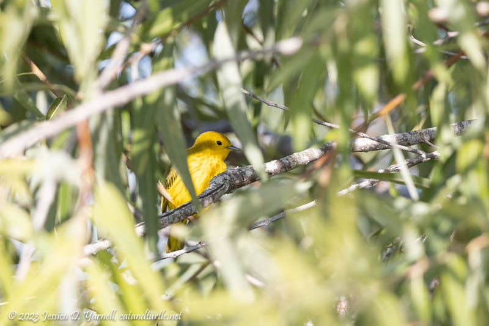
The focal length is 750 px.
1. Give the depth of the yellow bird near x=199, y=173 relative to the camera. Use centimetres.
approx. 65.0 centimetres
